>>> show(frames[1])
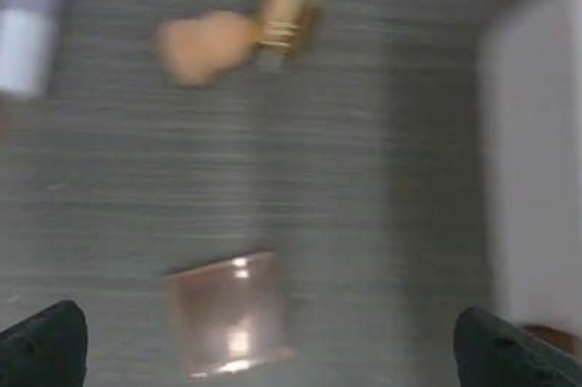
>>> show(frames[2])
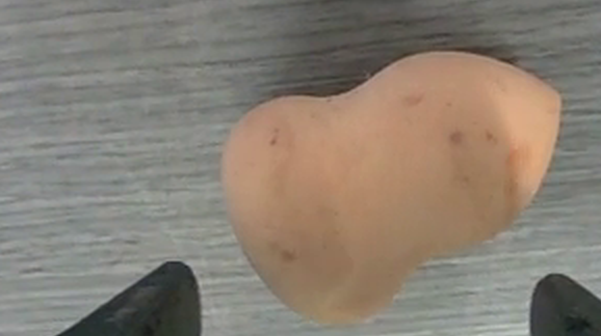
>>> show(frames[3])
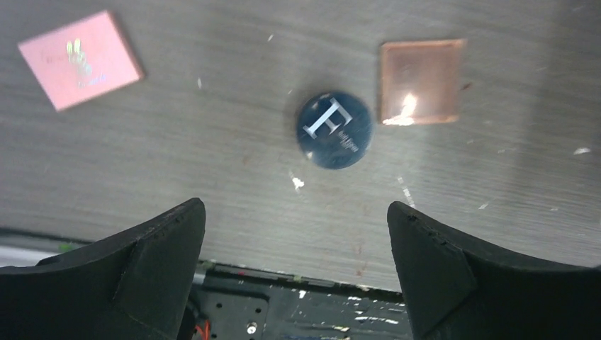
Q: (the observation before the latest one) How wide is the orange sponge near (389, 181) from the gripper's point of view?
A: That'd be about 3 cm.
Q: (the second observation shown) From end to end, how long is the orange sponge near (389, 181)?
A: It measures roughly 5 cm.
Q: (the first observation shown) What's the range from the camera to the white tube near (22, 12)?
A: Around 36 cm.
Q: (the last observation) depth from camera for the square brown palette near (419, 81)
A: Somewhere near 26 cm.
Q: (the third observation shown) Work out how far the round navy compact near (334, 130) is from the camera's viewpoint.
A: 25 cm, roughly.
